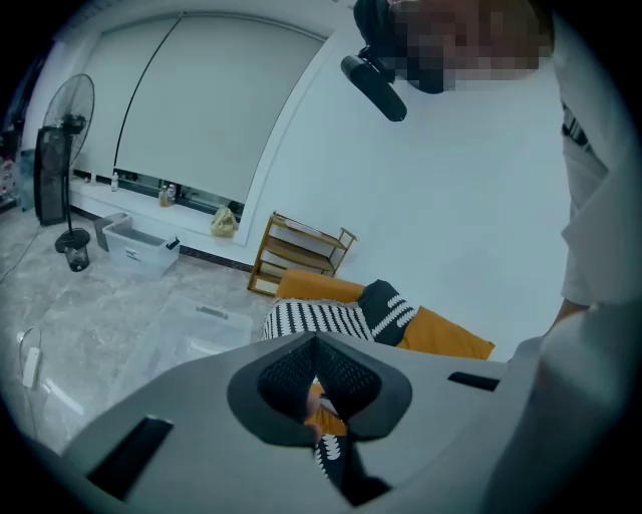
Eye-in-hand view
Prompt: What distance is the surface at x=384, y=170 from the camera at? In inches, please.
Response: Approximately 49.9 inches

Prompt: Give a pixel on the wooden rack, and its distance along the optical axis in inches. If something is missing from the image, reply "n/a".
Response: x=302, y=250, 54.9 inches

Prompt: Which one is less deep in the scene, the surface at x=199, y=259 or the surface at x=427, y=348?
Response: The surface at x=427, y=348

